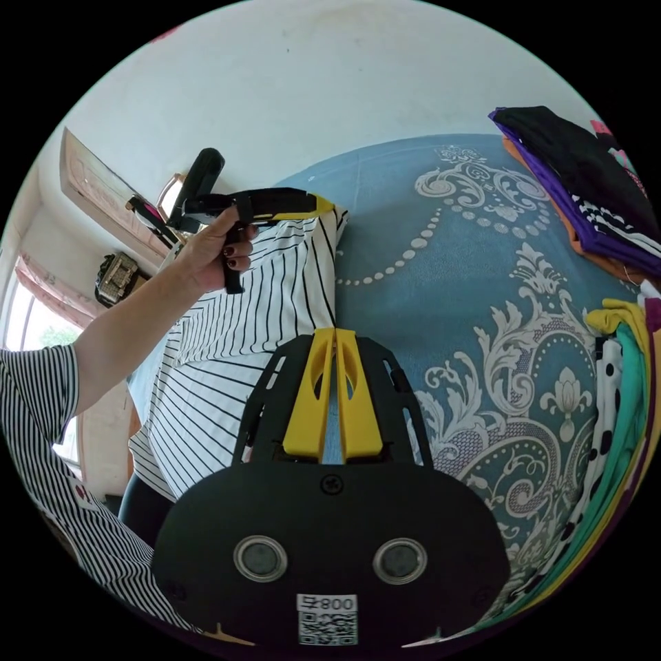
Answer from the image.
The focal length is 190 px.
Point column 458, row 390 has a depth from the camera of 186 mm.
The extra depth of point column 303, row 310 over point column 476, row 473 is 190 mm.
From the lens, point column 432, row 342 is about 222 mm away.
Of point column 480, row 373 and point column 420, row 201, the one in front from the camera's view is point column 480, row 373.
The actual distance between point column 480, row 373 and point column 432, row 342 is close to 70 mm.
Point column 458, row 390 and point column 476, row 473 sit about 97 mm from each other.
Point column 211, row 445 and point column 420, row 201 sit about 676 mm from each other.
